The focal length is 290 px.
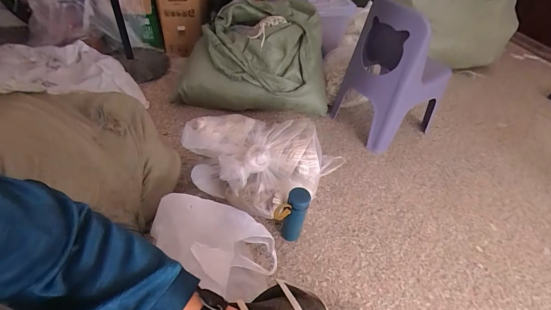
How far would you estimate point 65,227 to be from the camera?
27.9cm

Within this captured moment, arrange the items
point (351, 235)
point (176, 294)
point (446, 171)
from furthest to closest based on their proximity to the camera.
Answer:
point (446, 171) → point (351, 235) → point (176, 294)

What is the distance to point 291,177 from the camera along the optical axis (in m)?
0.943

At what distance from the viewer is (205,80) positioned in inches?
52.38

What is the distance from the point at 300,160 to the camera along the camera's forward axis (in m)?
0.919

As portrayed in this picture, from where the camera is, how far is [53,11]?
158.5cm

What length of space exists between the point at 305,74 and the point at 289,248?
0.748 meters

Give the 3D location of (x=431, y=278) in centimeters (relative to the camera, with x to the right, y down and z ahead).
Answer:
(48.5, 38.2, 90.6)

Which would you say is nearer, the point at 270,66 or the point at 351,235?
the point at 351,235

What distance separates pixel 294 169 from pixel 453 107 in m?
1.032

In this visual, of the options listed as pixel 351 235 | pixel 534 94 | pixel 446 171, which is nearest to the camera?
pixel 351 235

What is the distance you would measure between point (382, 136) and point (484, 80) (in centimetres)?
94.9

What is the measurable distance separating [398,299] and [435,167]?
0.601 meters

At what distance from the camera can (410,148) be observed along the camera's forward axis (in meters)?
1.289

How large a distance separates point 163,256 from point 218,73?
3.551 ft

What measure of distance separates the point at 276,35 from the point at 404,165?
2.520 ft

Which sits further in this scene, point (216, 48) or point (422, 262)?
point (216, 48)

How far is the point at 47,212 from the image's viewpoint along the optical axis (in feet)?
0.890

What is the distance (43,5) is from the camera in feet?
5.118

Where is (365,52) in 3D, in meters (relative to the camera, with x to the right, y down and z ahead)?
(0.382, -0.436, 1.221)

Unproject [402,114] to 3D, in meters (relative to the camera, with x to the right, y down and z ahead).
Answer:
(0.519, -0.167, 1.184)

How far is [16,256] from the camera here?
0.782ft

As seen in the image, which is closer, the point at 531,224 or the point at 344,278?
the point at 344,278
